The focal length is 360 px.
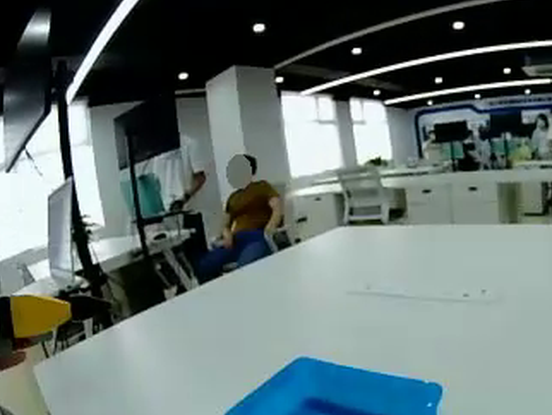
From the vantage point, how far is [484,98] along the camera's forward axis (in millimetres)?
4816

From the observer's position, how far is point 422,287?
61.1cm

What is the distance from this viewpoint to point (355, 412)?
0.32 meters

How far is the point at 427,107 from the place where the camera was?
5.24 m

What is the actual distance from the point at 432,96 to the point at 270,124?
2643 mm

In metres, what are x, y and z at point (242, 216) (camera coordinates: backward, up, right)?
(-2.572, -0.063, -0.239)

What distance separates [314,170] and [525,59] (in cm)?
370.6

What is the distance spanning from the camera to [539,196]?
3.57 metres

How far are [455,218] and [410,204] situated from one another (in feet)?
1.30

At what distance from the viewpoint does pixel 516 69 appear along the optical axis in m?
4.35

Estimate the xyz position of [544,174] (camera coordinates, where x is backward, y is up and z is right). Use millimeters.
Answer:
(-2210, 323, 2001)

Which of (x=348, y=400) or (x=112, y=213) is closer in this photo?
(x=348, y=400)

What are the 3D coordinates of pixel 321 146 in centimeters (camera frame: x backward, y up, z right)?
(-553.2, 93.9, 67.1)

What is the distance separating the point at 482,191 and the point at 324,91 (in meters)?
3.60

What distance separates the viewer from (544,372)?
0.916ft

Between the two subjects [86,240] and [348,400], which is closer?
[348,400]

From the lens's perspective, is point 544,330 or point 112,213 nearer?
point 544,330

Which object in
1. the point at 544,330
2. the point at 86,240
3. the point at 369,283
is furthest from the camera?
the point at 86,240

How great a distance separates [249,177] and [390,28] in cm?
279.1

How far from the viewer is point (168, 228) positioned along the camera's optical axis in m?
2.53

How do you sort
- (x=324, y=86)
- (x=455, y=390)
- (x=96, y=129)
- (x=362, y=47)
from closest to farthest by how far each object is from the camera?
(x=455, y=390) → (x=96, y=129) → (x=362, y=47) → (x=324, y=86)

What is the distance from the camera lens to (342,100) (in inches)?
212.71

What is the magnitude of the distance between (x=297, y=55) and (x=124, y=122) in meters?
2.94
